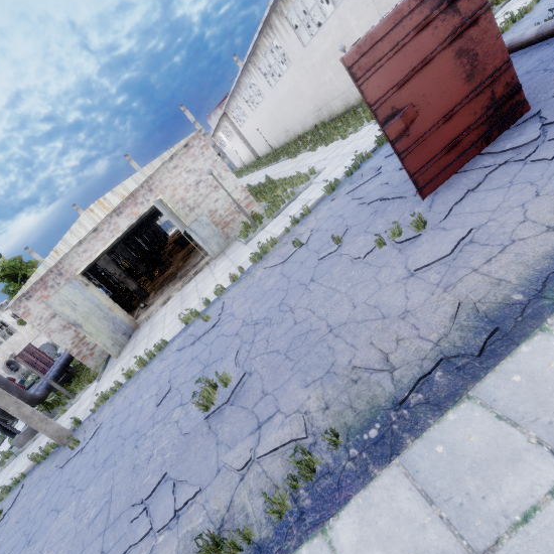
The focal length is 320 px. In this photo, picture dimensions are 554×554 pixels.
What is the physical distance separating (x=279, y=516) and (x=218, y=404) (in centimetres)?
278

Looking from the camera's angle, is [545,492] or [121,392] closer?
[545,492]

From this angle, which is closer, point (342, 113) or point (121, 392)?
point (121, 392)

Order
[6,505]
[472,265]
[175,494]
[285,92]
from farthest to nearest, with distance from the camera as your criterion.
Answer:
[285,92] → [6,505] → [175,494] → [472,265]

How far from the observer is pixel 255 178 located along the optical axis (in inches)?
1308

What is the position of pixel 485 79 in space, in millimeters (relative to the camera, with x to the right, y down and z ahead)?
(3867, -3684, 6397)

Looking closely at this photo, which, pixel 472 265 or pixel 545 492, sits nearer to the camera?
pixel 545 492

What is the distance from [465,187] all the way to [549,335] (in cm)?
375

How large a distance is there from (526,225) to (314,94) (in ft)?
78.2

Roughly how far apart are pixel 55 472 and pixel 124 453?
13.3 feet

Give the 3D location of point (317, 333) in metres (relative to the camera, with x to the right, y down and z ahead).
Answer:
(0.72, 1.03, 5.80)

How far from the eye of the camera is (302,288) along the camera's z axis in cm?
757

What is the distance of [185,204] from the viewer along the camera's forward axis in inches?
641

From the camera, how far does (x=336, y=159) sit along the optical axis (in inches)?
594

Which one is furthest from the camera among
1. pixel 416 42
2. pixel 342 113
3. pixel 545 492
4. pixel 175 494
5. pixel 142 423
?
pixel 342 113

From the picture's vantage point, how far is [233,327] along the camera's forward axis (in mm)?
8523

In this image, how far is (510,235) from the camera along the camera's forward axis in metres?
4.62

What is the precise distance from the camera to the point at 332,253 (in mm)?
7923

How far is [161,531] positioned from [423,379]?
14.4 ft

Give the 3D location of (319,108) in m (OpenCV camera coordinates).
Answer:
(3.20, -12.87, 25.51)

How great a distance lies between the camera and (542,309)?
3512mm

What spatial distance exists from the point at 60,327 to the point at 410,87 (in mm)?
17624

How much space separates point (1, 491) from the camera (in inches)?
415
